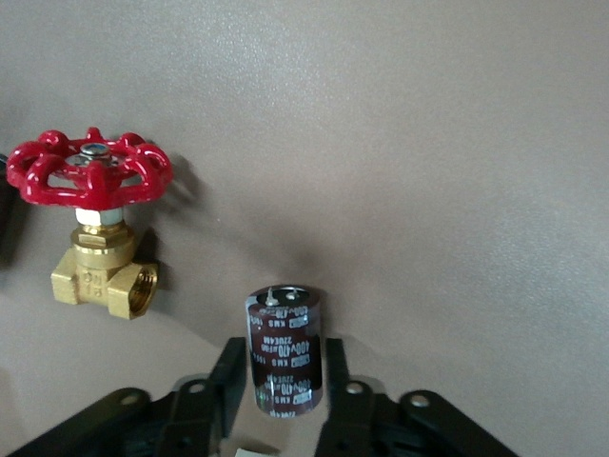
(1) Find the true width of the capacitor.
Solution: 2.9 cm
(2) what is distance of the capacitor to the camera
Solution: 14.0 cm
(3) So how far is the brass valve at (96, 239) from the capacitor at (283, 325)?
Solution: 7.9 cm
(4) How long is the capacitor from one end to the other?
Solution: 5.3 cm
